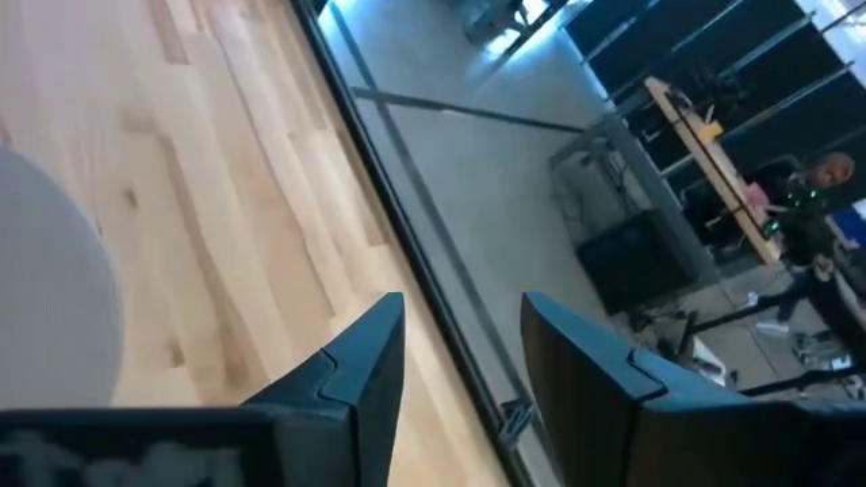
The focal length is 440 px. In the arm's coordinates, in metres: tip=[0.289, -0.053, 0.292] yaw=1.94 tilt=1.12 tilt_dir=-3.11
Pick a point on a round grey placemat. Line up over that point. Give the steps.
Round grey placemat: at (61, 351)
Where the gripper would land: (196, 482)
Gap right in the picture ≈ -0.109 m
Gap up in the picture ≈ 0.069 m
Picture right, in the arm's axes = (cos(yaw), sin(yaw)) = (cos(1.94), sin(1.94)) = (-0.361, 0.933)
Picture up, in the arm's axes = (-sin(yaw), cos(yaw)) = (-0.933, -0.361)
Move = gap right × picture right + gap up × picture up = -0.109 × (-0.361, 0.933) + 0.069 × (-0.933, -0.361) = (-0.025, -0.127) m
Goal = tip + move = (0.289, -0.053) + (-0.025, -0.127) = (0.264, -0.180) m
Distance to move = √((-0.025)² + (-0.127)²) = 0.129 m
Lined up before moving (within 0.02 m)? 0.129 ≥ 0.02, so no
